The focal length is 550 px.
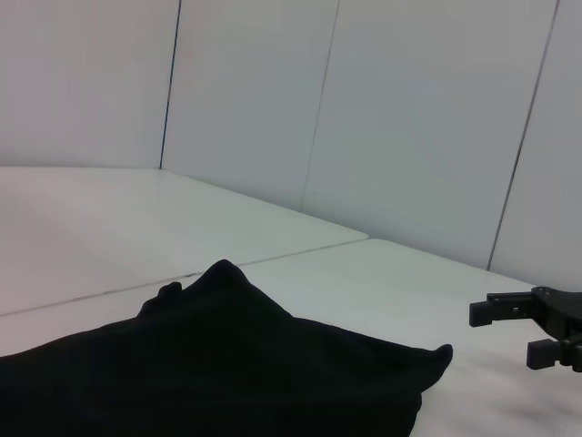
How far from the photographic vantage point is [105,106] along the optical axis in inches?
41.68

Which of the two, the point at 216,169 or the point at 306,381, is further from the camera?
the point at 216,169

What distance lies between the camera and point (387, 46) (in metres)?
0.900

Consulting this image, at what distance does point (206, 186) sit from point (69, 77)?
1.037ft

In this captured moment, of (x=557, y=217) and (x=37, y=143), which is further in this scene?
(x=37, y=143)

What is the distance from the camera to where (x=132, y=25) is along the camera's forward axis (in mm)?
1050

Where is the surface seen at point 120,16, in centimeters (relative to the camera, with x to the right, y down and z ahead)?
(-30.2, -37.6, 102.9)

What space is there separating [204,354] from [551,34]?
2.180ft

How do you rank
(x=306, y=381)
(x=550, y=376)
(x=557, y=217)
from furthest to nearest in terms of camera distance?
(x=557, y=217)
(x=550, y=376)
(x=306, y=381)

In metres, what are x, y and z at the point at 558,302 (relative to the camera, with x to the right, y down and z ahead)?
(0.217, 0.065, 0.443)

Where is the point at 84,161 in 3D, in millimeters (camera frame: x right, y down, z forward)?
(-383, -114, 1064)

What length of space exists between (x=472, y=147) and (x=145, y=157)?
650 millimetres

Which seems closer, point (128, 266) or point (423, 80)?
point (128, 266)

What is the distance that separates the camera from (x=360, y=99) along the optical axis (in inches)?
36.88

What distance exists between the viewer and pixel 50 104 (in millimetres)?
988

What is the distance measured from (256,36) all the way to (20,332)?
75.5cm

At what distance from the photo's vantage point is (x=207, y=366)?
0.403 meters

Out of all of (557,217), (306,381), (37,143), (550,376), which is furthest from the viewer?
(37,143)

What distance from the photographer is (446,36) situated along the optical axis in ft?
2.785

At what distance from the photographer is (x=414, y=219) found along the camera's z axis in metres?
0.912

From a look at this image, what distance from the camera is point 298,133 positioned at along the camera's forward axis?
100.8cm

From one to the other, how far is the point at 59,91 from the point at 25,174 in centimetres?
16.3

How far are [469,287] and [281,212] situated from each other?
1.230 feet
